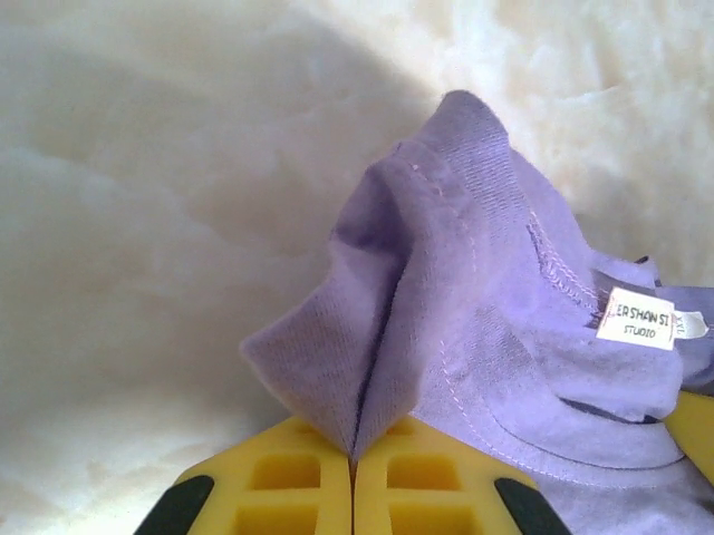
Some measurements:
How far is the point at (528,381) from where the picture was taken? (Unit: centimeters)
13.0 centimeters.

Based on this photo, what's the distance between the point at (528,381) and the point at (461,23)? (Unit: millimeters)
133 millimeters.

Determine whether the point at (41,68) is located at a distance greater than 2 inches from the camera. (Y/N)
Y.

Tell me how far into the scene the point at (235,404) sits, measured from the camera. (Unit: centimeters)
11.9 centimeters.

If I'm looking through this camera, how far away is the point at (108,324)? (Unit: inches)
4.0 inches.

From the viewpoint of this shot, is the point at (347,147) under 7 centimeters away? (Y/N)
N.

